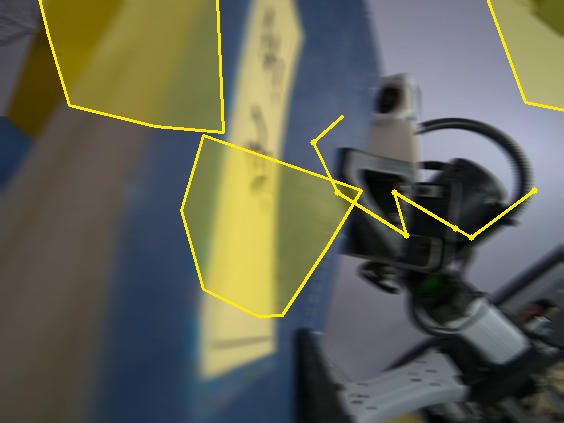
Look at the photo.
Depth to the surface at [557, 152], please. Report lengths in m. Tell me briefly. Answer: 0.538 metres or so.
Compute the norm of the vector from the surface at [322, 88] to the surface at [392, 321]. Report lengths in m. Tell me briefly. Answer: Roughly 0.733 metres.
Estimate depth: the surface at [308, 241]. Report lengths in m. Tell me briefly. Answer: Roughly 0.096 metres.
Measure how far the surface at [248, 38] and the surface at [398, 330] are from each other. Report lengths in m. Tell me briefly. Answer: Looks like 0.789 metres.
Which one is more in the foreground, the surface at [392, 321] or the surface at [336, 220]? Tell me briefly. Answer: The surface at [336, 220] is the nearer one.
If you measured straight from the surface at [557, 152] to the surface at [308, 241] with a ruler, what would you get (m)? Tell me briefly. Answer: Looks like 0.760 metres.
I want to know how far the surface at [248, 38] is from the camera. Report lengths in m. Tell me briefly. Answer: It's roughly 0.050 metres from the lens.
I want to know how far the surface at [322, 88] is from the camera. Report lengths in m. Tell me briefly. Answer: That's 0.091 metres.
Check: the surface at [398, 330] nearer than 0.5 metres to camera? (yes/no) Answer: no
